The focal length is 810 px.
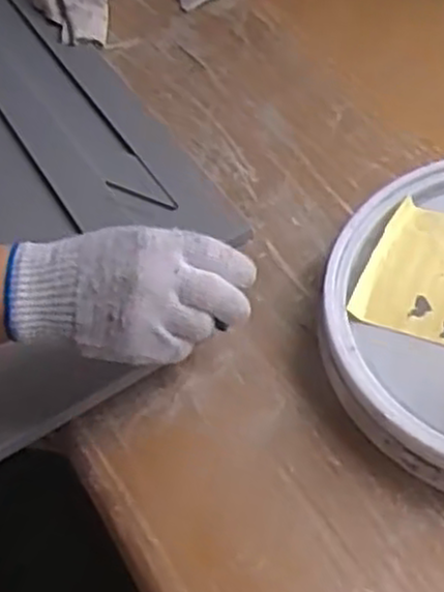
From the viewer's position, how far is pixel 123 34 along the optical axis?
925mm

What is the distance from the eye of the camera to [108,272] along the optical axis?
0.508 metres

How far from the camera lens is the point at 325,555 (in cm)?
51.3

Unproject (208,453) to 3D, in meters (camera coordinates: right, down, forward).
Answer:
(-0.009, 0.109, 0.572)

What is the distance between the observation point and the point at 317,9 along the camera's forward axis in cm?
93.2

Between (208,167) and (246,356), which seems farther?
(208,167)

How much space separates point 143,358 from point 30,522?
1.511m

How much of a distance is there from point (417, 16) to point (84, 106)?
15.56 inches

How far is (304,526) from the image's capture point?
1.730 feet

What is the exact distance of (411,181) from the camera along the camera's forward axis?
671 mm

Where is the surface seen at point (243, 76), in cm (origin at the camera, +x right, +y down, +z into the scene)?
(2.3, -23.4, 85.2)

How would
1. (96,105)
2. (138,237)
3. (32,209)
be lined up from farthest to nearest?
(96,105) > (32,209) > (138,237)

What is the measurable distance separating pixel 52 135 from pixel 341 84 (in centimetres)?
29.3

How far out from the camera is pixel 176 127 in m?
0.794

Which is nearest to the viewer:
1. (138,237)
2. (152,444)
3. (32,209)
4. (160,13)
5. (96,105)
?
(138,237)

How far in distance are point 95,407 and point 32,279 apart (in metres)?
0.120

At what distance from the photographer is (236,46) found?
0.895 m

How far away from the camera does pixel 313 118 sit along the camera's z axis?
786mm

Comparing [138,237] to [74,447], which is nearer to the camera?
[138,237]

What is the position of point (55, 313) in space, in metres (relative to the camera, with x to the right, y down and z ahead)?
(-0.103, 0.010, 0.517)

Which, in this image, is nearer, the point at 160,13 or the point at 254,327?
the point at 254,327

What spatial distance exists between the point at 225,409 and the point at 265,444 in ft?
0.135

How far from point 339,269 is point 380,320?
52 millimetres
